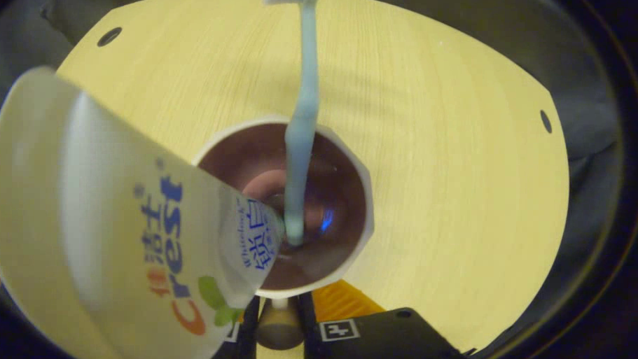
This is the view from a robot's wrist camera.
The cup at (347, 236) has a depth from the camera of 9.1 cm.
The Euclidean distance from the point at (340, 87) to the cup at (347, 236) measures 16.9 cm.
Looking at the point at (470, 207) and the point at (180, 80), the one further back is the point at (470, 207).
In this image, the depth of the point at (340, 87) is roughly 20.1 cm.
